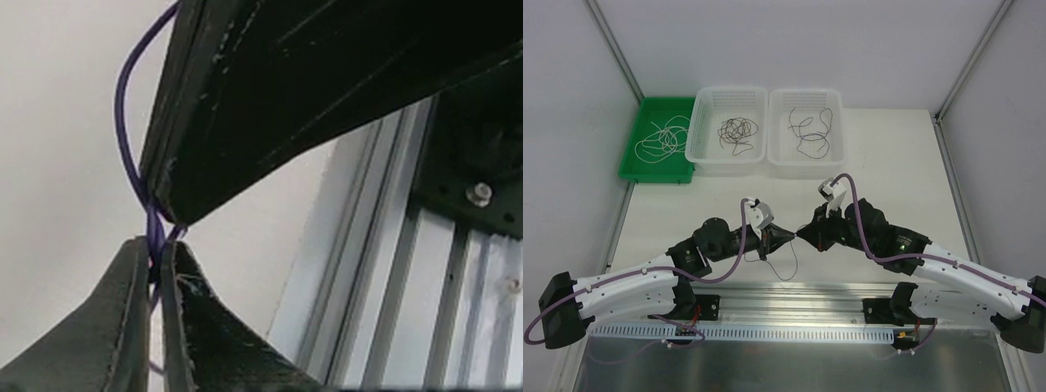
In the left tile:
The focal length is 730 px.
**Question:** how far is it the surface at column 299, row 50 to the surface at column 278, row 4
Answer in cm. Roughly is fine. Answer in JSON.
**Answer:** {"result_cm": 1}

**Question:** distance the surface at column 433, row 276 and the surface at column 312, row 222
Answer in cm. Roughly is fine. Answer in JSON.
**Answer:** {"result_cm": 7}

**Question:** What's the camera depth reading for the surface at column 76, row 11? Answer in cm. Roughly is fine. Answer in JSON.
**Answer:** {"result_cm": 44}

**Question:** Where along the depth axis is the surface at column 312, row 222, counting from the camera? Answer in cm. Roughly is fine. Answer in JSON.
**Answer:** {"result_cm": 40}

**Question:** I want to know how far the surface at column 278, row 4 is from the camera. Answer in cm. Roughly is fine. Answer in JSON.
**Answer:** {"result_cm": 12}

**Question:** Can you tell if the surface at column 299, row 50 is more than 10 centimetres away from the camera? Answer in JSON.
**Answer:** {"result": true}

